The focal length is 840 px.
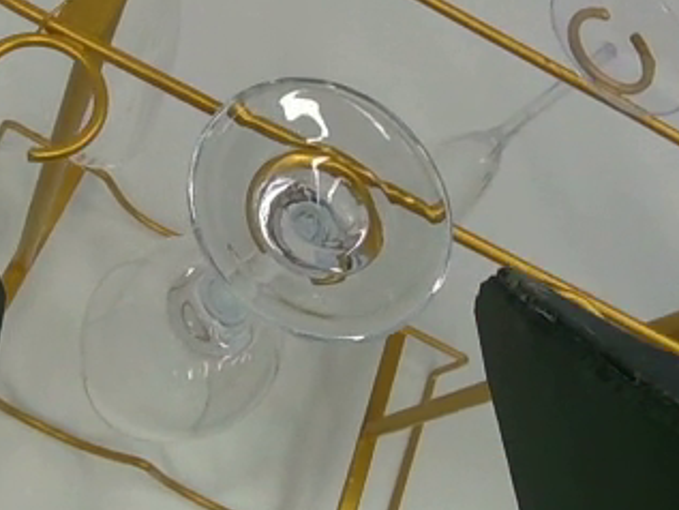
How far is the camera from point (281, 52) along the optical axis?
64.4 cm

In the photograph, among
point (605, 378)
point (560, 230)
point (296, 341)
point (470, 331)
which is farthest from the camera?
point (560, 230)

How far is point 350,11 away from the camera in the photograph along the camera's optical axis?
68.7 cm

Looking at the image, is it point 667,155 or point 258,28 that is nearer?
point 258,28

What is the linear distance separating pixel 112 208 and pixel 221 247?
0.349m

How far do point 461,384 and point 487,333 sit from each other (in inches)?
18.76

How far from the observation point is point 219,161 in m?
0.225

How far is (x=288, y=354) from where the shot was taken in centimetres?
56.8

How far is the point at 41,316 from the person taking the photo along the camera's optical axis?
503 millimetres

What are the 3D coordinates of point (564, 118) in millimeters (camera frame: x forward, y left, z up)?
(746, -192, 119)

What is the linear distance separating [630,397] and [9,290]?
0.442m

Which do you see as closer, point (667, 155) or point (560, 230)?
point (560, 230)

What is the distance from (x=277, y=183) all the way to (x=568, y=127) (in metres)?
0.566

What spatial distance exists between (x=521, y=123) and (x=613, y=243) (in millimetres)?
123

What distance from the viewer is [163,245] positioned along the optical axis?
0.550 meters

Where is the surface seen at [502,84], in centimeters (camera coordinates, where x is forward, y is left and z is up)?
(73.0, -13.8, 14.7)

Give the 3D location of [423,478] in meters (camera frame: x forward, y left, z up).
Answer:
(0.581, -0.053, -0.147)

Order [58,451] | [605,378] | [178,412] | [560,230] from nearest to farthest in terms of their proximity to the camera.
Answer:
[605,378]
[58,451]
[178,412]
[560,230]

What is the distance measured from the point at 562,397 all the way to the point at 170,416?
1.419 feet

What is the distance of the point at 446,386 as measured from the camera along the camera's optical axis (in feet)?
2.006

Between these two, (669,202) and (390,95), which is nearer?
(390,95)

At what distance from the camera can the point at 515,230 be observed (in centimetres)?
68.3

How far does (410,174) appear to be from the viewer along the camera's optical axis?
244 mm
